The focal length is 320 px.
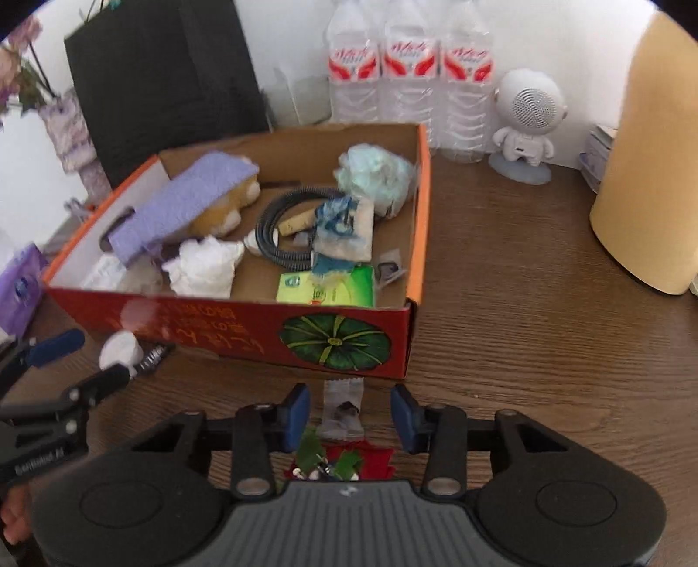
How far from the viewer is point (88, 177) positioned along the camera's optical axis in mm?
384

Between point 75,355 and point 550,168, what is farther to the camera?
point 550,168

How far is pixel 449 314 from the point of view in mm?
212

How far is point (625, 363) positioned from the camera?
16.7 cm

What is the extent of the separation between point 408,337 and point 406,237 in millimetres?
132

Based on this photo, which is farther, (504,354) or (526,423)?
(504,354)

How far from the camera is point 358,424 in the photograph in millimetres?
167

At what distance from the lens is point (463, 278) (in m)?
0.230

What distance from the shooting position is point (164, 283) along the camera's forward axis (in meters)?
0.258

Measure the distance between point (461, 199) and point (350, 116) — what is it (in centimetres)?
16.0

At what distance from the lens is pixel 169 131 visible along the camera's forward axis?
1.002 ft

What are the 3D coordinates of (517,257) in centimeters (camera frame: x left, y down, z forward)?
(-13.6, -4.7, 23.8)

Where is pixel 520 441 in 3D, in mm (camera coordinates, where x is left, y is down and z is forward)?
(-43, 32, 70)

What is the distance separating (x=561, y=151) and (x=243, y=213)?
0.409 m

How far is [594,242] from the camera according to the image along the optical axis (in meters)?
0.240

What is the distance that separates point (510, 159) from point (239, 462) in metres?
0.396

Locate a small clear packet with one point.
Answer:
(343,408)

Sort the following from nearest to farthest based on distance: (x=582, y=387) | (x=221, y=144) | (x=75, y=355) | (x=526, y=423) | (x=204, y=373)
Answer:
(x=526, y=423) → (x=582, y=387) → (x=204, y=373) → (x=75, y=355) → (x=221, y=144)
